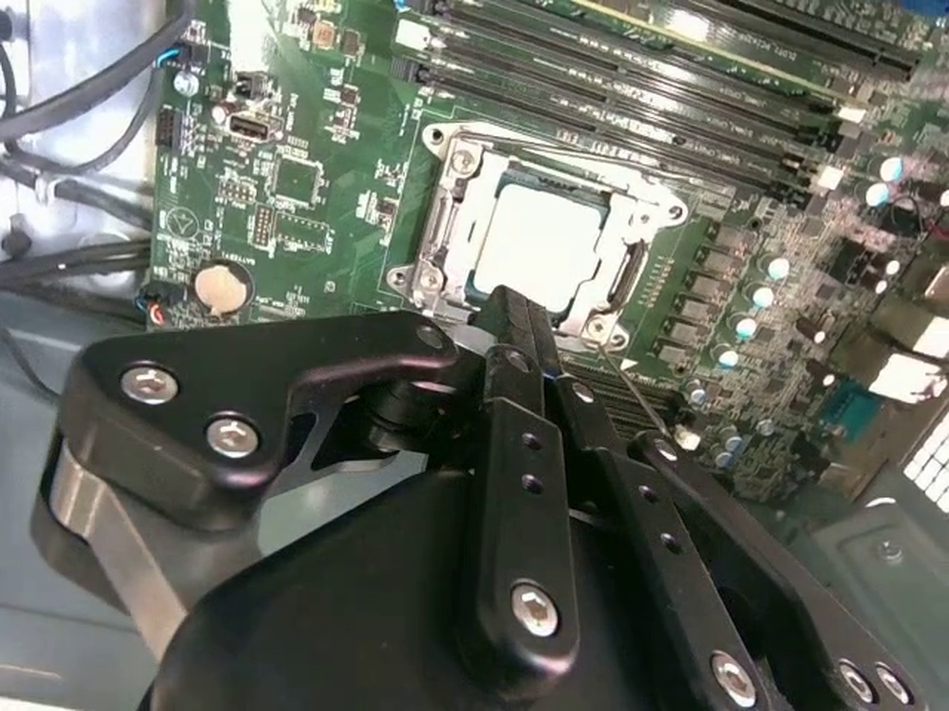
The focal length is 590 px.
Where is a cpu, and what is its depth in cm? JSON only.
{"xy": [541, 245], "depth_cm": 22.3}
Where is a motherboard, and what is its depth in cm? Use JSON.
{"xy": [297, 178], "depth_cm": 22.0}
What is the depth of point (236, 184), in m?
0.221
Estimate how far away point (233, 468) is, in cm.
6.6
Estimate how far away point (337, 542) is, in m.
0.068
